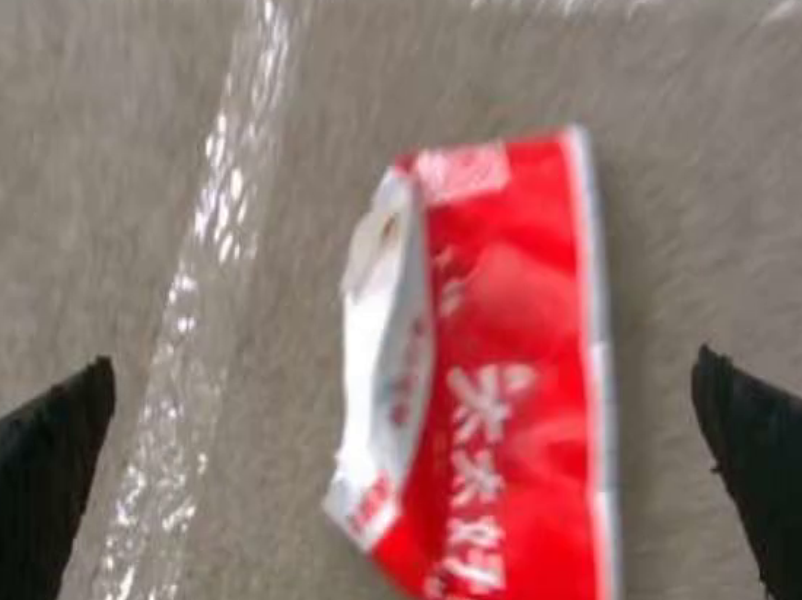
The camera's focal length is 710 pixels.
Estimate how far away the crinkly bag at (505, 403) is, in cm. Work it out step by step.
Actual size ≈ 9.7 cm
Opposite edges: (346, 408), (613, 401)
Size in the image = √((613 − 346)² + (408 − 401)²) = 267 px
Depth = focal length × actual size ÷ size in the image = 710 × 9.7 ÷ 267 = 25.8 cm
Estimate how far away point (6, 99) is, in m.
0.402
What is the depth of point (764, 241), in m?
0.278
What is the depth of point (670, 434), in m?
0.272
